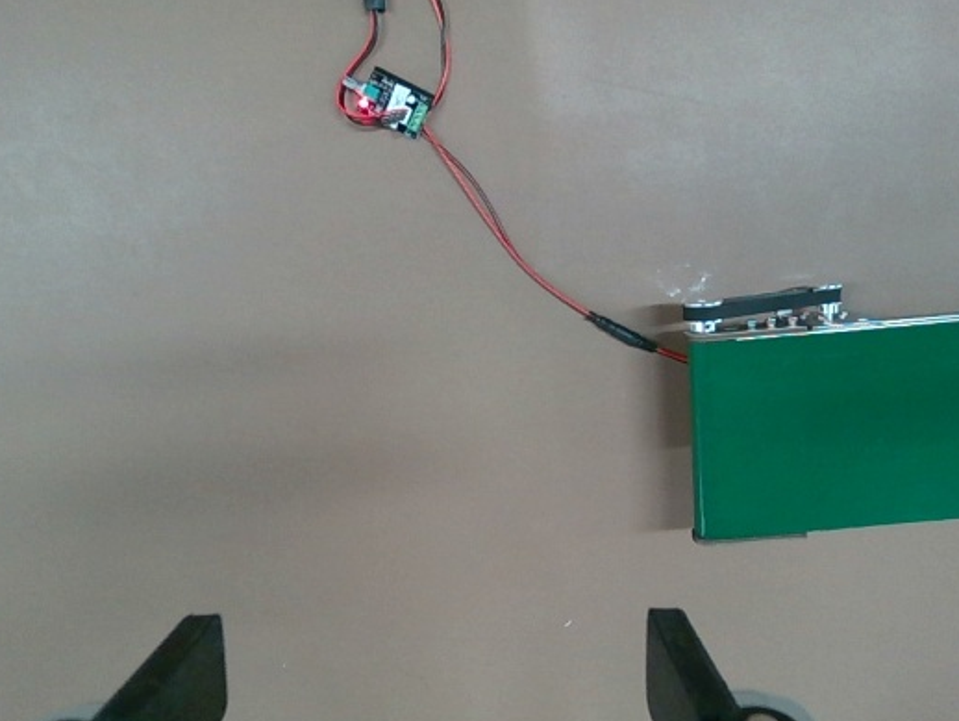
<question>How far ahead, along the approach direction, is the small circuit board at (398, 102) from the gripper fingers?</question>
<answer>38.1 cm</answer>
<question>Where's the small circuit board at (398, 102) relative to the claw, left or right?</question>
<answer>left</answer>
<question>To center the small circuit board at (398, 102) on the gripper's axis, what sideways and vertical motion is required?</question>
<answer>5.4 cm to the left and 21.5 cm up</answer>
